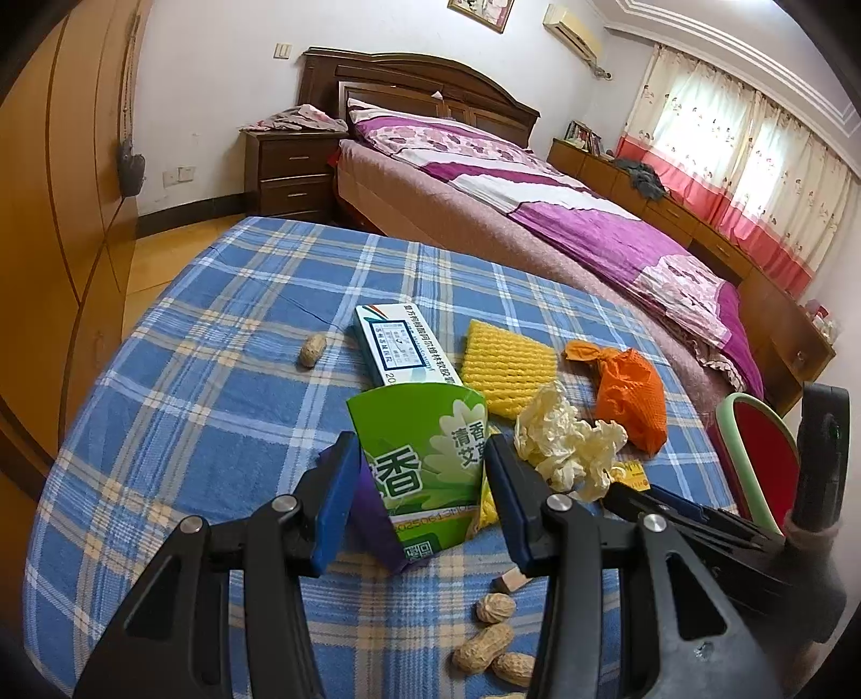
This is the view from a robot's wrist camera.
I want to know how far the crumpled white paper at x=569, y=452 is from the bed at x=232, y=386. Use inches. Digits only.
8.2
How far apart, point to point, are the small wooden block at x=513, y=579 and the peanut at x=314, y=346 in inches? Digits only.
7.2
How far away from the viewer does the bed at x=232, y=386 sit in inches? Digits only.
7.2
